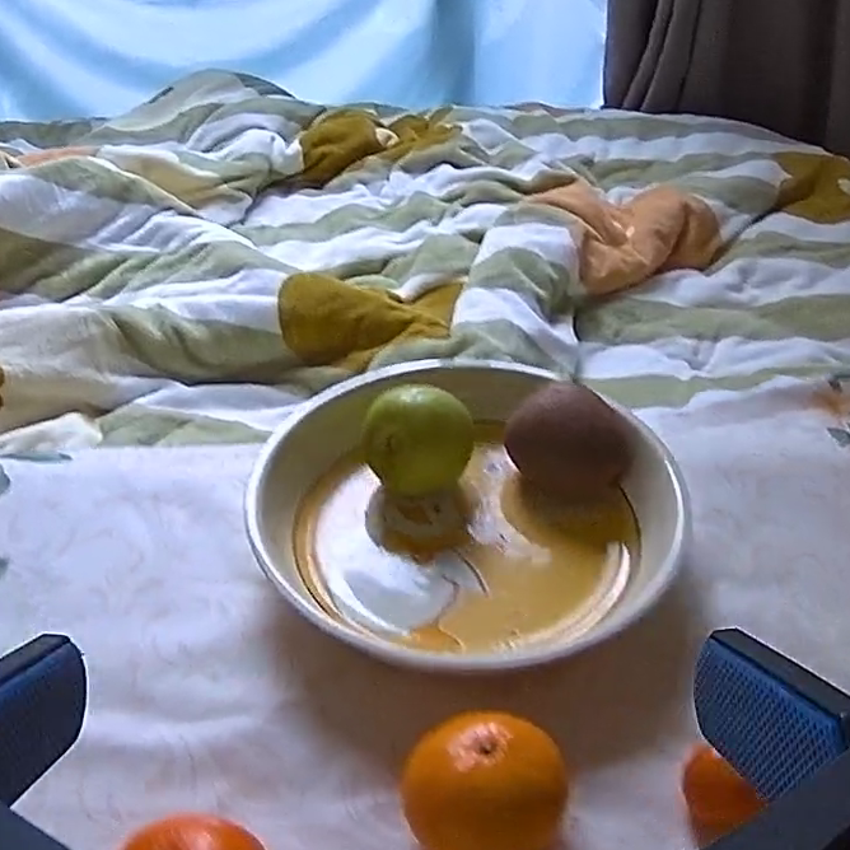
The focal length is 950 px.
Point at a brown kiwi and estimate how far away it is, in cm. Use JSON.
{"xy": [569, 440], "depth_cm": 44.3}
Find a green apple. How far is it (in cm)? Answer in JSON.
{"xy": [421, 429], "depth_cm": 43.8}
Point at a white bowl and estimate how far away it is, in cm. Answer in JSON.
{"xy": [322, 435], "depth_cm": 47.3}
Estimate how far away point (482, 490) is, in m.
0.463
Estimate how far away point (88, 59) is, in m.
1.519
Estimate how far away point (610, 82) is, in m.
1.517
